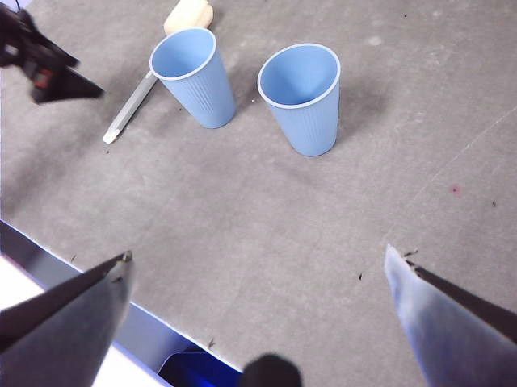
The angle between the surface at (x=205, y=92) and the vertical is 8 deg.
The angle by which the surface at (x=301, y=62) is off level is 84 deg.
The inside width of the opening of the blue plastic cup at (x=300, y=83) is 7.4 cm.
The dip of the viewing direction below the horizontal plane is 59 deg.
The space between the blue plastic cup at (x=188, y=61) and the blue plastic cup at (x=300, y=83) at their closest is 6.5 cm.
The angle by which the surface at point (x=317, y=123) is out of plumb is 4 deg.
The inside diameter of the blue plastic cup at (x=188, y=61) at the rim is 7.0 cm.
